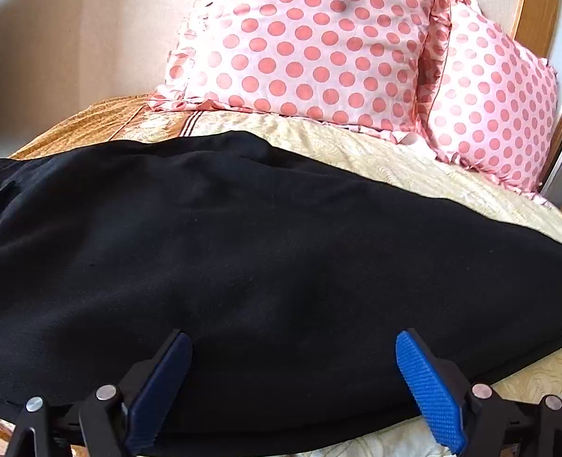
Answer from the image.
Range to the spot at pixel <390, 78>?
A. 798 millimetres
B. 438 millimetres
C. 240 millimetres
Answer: B
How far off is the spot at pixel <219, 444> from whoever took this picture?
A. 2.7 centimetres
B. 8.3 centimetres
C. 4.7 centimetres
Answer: B
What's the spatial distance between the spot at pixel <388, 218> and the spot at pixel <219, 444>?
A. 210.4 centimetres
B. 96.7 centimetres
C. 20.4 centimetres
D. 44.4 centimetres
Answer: C
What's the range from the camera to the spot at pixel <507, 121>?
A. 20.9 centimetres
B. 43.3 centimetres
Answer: B
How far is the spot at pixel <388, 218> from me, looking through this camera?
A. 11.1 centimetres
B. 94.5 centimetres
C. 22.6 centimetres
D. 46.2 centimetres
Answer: C
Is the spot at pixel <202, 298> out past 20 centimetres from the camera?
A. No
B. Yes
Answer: A
